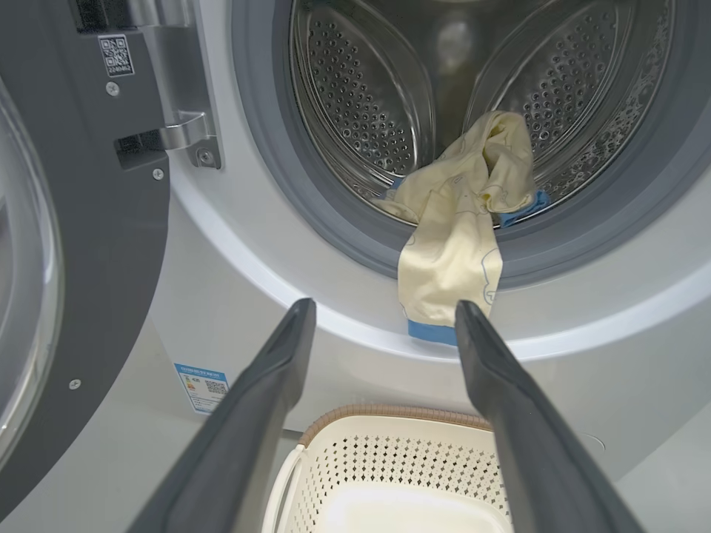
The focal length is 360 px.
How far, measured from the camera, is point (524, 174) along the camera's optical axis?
1.156ft

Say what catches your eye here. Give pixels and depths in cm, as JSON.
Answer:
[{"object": "grey rubber seal", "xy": [258, 133], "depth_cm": 26.7}, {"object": "washing machine door", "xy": [111, 259], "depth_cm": 23.6}]

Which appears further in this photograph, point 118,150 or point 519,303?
point 519,303

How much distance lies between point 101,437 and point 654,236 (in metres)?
0.65

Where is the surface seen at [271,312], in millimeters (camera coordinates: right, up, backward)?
(-72, -40, -328)

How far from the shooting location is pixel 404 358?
0.35 m

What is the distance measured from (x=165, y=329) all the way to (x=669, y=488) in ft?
2.16

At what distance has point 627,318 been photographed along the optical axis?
295 millimetres

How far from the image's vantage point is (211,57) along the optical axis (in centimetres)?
24.1

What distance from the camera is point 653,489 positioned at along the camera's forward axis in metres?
0.46

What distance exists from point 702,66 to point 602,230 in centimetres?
11.7

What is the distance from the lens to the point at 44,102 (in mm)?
178

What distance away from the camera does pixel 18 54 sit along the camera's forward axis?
6.40 inches

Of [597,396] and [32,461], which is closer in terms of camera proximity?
[32,461]

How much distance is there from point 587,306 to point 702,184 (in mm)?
124

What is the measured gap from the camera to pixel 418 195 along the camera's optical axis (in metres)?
0.41

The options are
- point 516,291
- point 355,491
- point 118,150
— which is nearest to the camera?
point 118,150

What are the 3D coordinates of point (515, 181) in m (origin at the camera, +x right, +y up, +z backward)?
(0.157, 0.083, -0.347)
